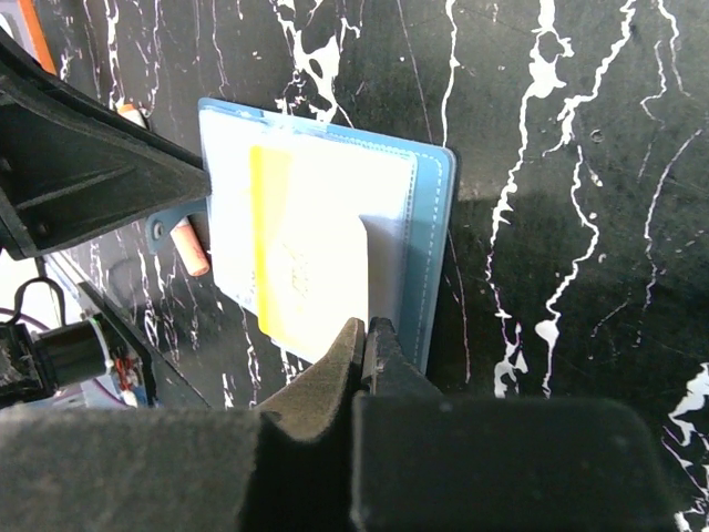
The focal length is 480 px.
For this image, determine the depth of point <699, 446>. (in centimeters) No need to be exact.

11 centimeters.

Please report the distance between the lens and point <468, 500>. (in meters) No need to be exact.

0.03 meters.

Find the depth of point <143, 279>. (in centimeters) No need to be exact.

41 centimeters.

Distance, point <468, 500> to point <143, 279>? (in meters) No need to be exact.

0.42 meters.

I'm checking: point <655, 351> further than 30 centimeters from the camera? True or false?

False.

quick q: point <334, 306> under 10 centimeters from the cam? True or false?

False.

